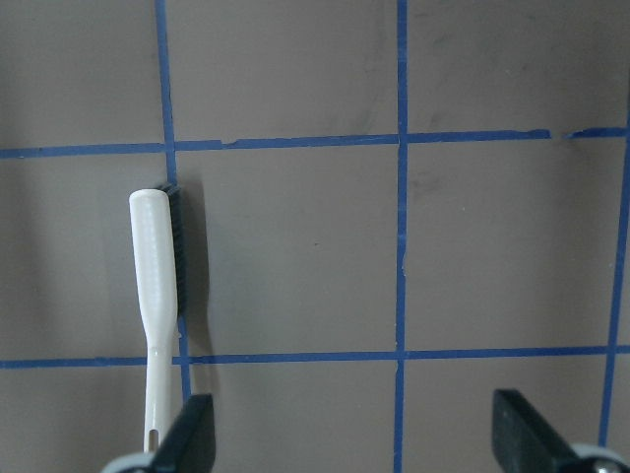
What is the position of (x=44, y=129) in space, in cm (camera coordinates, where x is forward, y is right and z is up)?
(47.5, -29.0, 10.9)

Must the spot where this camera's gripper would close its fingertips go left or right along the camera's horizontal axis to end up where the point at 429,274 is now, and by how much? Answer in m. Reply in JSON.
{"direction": "right", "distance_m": 0.108}

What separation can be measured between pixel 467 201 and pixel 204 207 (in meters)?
0.28

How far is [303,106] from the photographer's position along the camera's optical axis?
47.0 centimetres

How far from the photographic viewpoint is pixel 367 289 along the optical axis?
50.2 cm

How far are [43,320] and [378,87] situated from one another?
44.9cm

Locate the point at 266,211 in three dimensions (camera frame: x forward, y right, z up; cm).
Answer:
(48.8, -5.9, 2.4)

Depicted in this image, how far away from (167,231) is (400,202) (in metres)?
0.24

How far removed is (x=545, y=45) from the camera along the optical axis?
1.501ft

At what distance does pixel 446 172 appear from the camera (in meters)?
0.48

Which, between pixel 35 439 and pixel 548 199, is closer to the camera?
pixel 548 199

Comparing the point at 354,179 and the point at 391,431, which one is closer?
the point at 354,179

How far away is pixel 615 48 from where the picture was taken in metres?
0.46

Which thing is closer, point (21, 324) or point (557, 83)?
point (557, 83)

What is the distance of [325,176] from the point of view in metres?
0.48

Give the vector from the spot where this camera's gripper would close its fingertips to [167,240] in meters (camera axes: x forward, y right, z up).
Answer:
(0.285, -0.160, 0.053)

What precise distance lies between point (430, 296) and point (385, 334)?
0.218 ft

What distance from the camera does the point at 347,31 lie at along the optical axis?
457 mm

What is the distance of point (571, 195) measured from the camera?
0.48m

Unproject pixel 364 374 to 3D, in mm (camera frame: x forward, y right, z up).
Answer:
(518, 50, -161)

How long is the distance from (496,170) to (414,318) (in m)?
0.18

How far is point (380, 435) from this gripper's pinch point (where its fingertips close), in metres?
0.41

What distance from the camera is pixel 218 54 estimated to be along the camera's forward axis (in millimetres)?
461

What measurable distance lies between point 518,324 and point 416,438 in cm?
17.6

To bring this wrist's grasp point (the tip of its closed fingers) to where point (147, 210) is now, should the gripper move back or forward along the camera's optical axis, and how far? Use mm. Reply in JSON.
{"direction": "forward", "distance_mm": 272}
